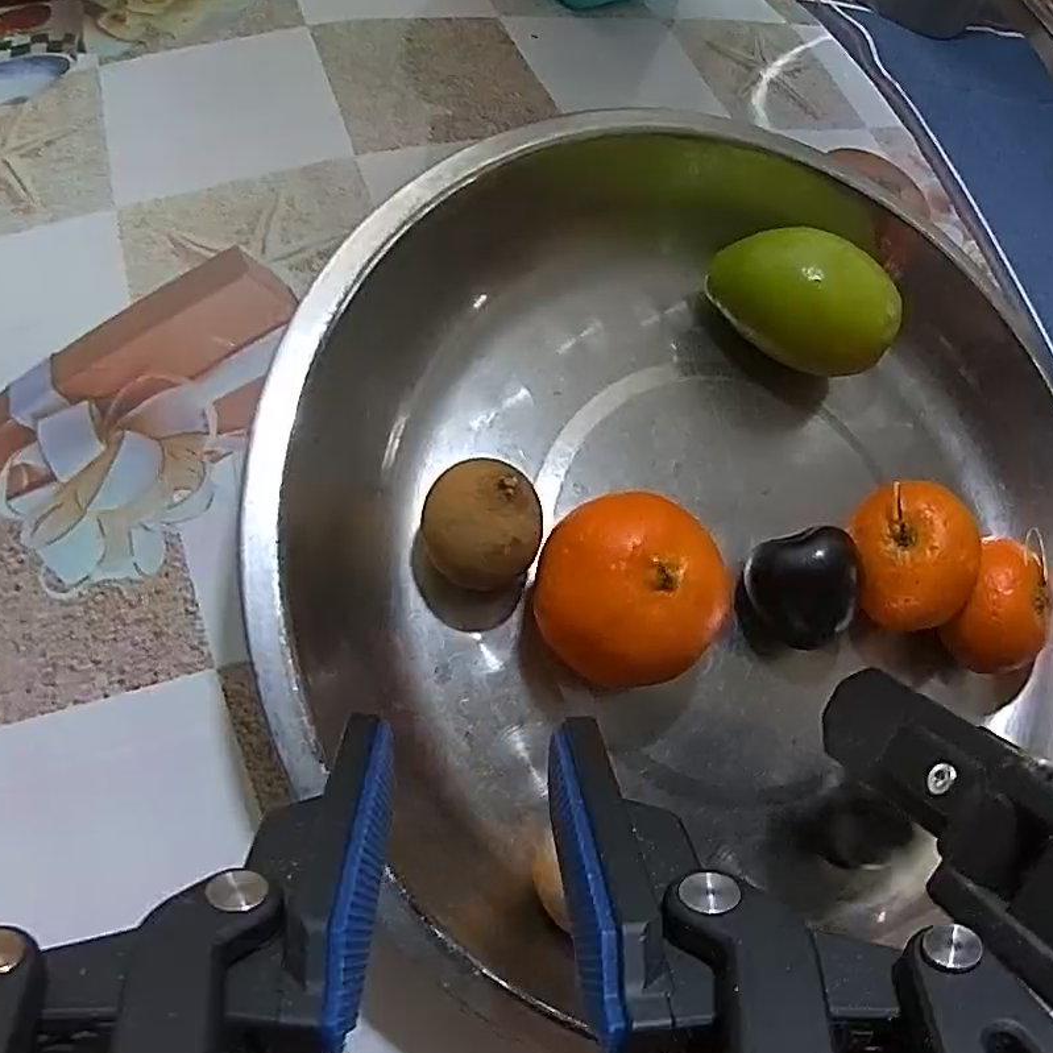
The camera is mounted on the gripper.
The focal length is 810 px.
Q: If you edit the photo so the green fruit at (803, 295) and the small brown round fruit at (481, 521) trade places, would the green fruit at (803, 295) then be on the right or left of the small brown round fruit at (481, 521)?
[a] right
[b] left
A: [b]
Q: Would cropping away the left half of the photo leave the green fruit at (803, 295) in it?
[a] no
[b] yes
A: [b]
